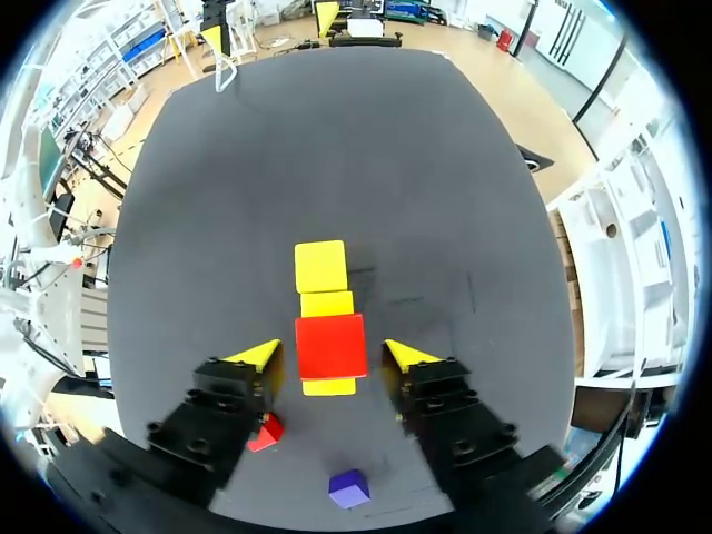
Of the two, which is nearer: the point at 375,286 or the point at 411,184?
the point at 375,286

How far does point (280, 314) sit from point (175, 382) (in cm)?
16.4

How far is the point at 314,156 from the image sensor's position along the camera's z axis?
26.9 centimetres

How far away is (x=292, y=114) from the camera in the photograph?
0.30 meters

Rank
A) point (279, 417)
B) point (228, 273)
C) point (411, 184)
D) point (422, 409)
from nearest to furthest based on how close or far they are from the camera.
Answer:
point (422, 409) < point (279, 417) < point (228, 273) < point (411, 184)

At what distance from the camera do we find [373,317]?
214 millimetres

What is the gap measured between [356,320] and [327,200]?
0.17 meters

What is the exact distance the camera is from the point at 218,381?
0.208 ft

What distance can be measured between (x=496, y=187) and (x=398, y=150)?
0.462ft

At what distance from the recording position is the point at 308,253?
0.14m

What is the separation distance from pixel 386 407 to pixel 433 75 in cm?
54.4

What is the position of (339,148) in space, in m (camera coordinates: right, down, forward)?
(-0.002, -0.139, 0.272)

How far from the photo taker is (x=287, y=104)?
0.30 meters

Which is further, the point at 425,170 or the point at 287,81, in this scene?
the point at 287,81

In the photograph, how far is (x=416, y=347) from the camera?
0.20m

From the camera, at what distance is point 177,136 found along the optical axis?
11.96 inches

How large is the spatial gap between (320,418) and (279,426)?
0.04 meters

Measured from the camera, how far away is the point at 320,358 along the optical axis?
10.8 cm

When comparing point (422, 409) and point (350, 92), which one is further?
point (350, 92)

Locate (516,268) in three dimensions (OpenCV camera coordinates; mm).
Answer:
(207, 11, 221)

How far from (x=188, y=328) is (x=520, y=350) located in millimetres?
373

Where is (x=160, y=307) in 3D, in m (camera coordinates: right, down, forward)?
(-0.220, 0.059, 0.221)

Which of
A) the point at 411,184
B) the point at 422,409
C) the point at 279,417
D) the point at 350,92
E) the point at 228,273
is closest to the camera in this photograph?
the point at 422,409
